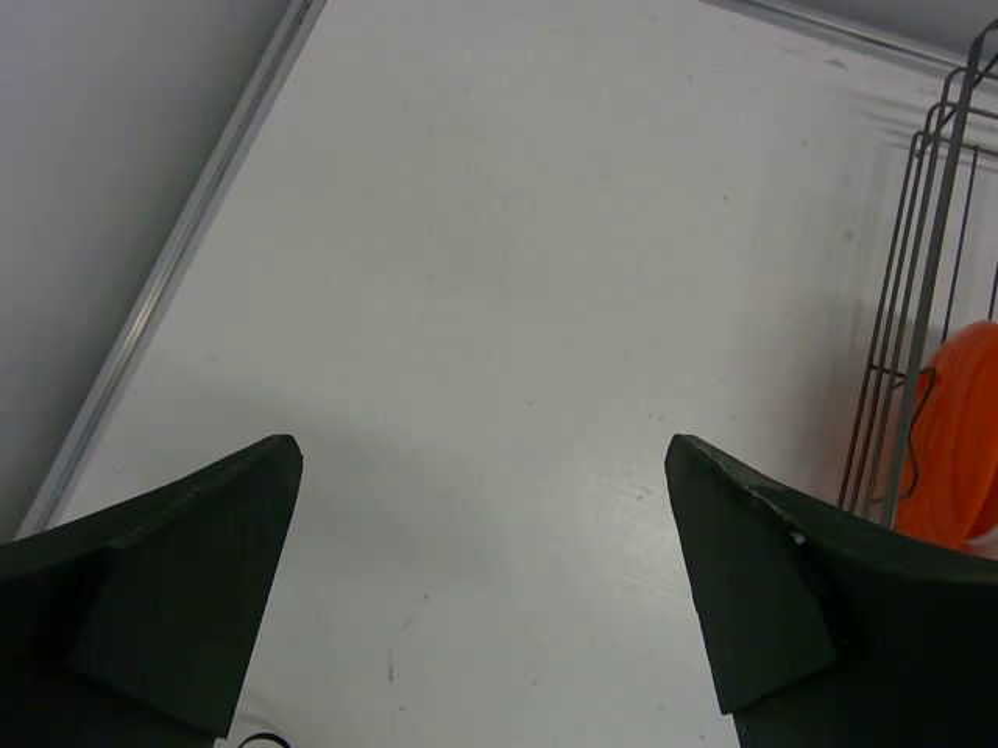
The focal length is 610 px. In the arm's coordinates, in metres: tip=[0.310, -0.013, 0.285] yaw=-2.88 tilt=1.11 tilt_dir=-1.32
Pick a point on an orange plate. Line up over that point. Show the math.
Orange plate: at (947, 510)
Where the gripper would land: (495, 498)
Gap right in the picture ~ 0.242 m
Gap up in the picture ~ -0.014 m
Picture right, in the arm's axes = (cos(yaw), sin(yaw)) = (cos(-2.88), sin(-2.88)) = (-0.966, -0.259)
Picture up, in the arm's axes = (-sin(yaw), cos(yaw)) = (0.259, -0.966)
Move = gap right * picture right + gap up * picture up = 0.242 * (-0.966, -0.259) + (-0.014) * (0.259, -0.966) = (-0.237, -0.049) m
New position = tip + move = (0.310, -0.013) + (-0.237, -0.049) = (0.073, -0.062) m
Length of the move = sqrt((-0.237)**2 + (-0.049)**2) = 0.242 m
Lined up before moving (within 0.02 m)? 0.242 >= 0.02, so no
